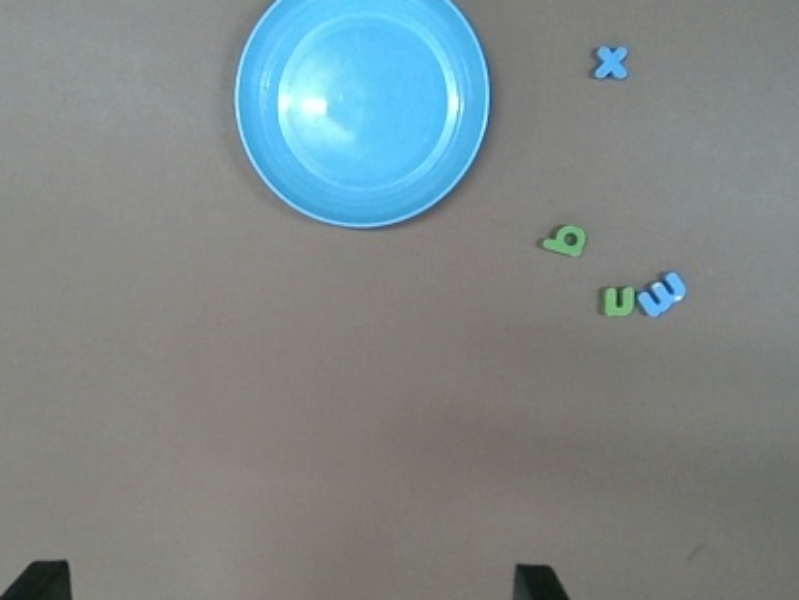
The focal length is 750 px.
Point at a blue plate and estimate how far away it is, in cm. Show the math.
Location: (360, 93)
Opposite edges: (236, 96), (488, 96)
Apparent size = 488 - 236 = 252 px
True size ≈ 19.9 cm
Distance from the camera = focal length · true size / apparent size = 750 · 19.9 / 252 = 59.2 cm
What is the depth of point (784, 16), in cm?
58.9
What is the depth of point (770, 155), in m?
0.61
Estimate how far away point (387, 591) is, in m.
0.68
